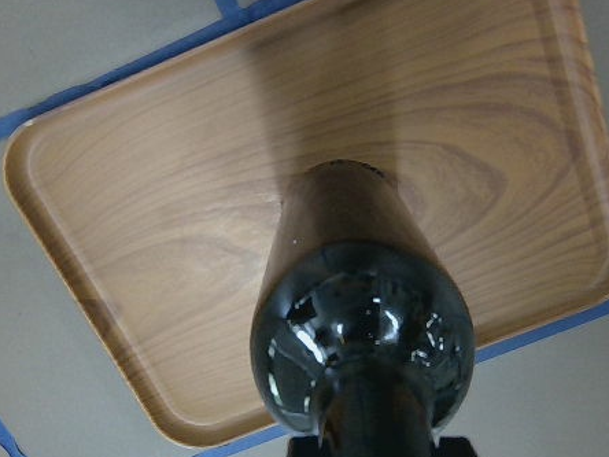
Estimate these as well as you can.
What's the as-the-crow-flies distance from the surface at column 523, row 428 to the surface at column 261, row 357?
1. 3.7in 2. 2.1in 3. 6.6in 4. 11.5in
4

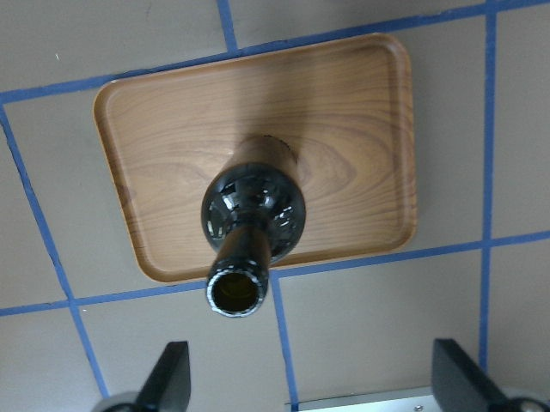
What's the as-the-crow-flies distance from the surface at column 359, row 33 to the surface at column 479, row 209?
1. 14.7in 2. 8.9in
2

